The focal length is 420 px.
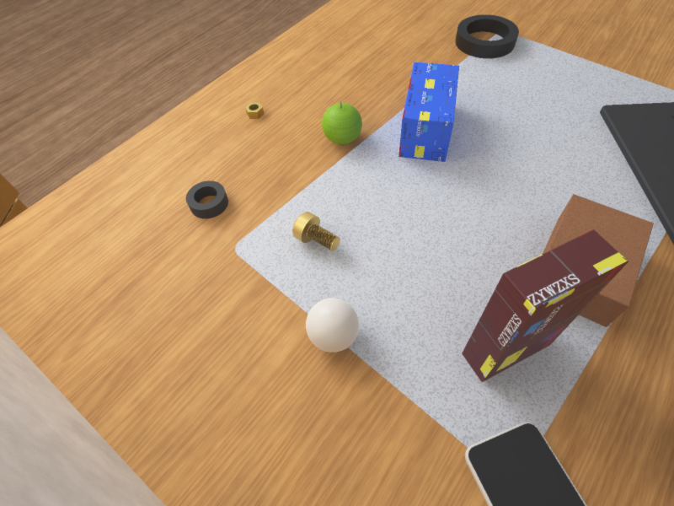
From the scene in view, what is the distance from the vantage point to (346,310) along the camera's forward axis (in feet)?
1.42

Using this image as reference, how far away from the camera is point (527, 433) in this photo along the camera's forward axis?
0.40 metres

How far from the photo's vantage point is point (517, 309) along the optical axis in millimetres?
320

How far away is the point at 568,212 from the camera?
49.1cm

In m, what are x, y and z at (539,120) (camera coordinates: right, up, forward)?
(0.318, 0.208, 0.661)

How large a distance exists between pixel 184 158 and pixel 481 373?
20.42 inches

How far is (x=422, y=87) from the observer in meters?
0.61

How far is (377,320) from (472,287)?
0.396 ft

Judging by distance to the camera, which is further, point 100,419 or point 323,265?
point 323,265

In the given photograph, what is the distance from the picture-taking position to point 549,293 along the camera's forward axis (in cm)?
30.6

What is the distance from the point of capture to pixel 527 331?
1.125 ft

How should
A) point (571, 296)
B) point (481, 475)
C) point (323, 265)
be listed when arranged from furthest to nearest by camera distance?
point (323, 265), point (481, 475), point (571, 296)

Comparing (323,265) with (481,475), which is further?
(323,265)

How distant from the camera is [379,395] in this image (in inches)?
17.05

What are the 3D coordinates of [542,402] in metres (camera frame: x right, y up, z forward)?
(0.205, -0.149, 0.421)

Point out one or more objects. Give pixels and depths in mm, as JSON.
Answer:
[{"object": "box", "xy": [429, 111], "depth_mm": 576}, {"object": "nut", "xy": [254, 110], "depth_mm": 689}, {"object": "ball", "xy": [332, 325], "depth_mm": 421}]

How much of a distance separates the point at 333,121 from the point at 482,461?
18.28 inches

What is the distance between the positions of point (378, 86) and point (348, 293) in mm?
414
